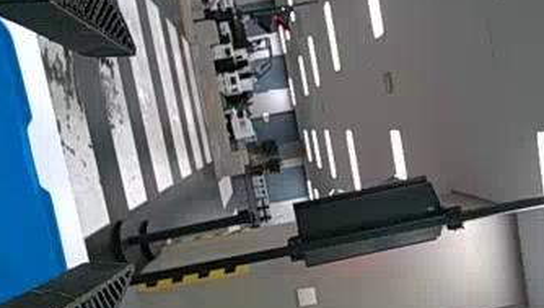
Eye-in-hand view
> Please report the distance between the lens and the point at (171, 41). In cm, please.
Approx. 508.5 centimeters
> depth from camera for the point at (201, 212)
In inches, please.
Approx. 192.8 inches
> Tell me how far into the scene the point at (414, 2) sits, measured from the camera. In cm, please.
Approx. 338.6 centimeters
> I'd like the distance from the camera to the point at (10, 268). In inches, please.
Approx. 15.5 inches
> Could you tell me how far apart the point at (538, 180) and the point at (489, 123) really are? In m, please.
Approx. 0.550 meters
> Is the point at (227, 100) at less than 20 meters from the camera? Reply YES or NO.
YES
